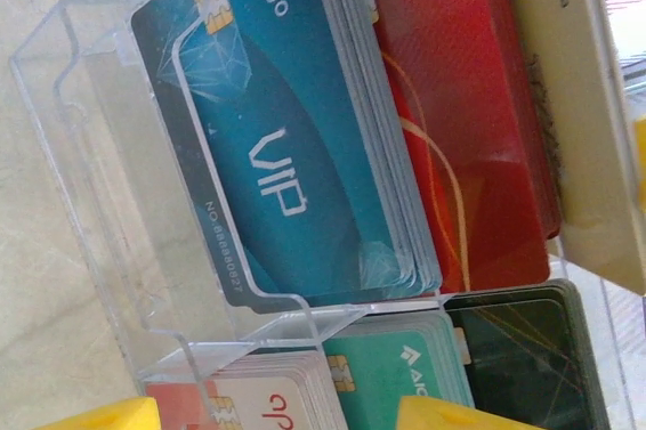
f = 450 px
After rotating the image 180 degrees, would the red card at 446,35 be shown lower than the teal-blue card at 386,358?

yes

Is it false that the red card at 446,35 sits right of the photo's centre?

no

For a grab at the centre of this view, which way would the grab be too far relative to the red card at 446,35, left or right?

left

